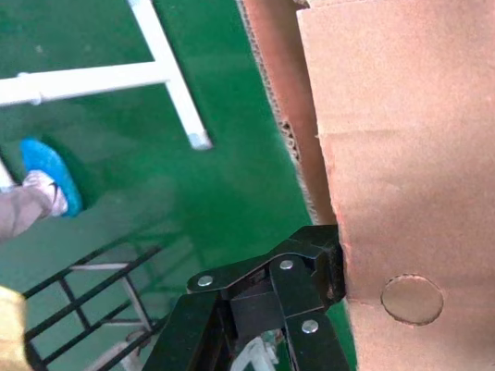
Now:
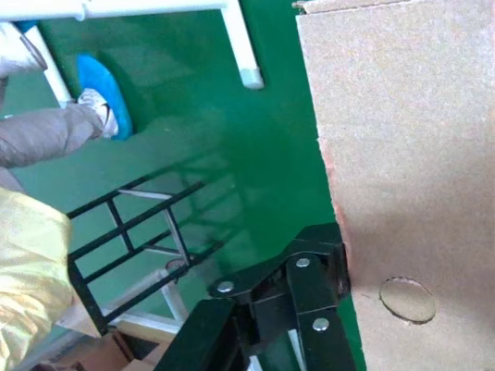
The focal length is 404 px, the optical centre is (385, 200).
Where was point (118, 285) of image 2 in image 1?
[77, 364]
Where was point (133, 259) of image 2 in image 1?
[91, 336]
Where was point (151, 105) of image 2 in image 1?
[100, 179]
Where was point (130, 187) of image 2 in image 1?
[83, 262]
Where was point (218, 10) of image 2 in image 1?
[163, 84]
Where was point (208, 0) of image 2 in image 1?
[152, 76]
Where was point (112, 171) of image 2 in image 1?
[63, 249]
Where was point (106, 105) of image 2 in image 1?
[54, 184]
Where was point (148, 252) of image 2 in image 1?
[106, 326]
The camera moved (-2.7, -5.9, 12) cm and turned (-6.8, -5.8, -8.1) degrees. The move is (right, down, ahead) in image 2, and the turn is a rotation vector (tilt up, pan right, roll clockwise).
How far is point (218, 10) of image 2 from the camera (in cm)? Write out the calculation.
Match in image 1: (163, 84)
Lens distortion: small
Corrected for the turn = (163, 84) rotated by (6.8, 5.8, 8.1) degrees = (226, 9)
Parallax in x = 226 - 218 = 8 px, too small to triangulate
Estimated depth: about 117.8 cm
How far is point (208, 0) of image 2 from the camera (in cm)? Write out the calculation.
Match in image 1: (152, 76)
Lens distortion: small
Corrected for the turn = (152, 76) rotated by (6.8, 5.8, 8.1) degrees = (217, 0)
Parallax in x = 217 - 208 = 9 px, too small to triangulate
Estimated depth: about 113.2 cm
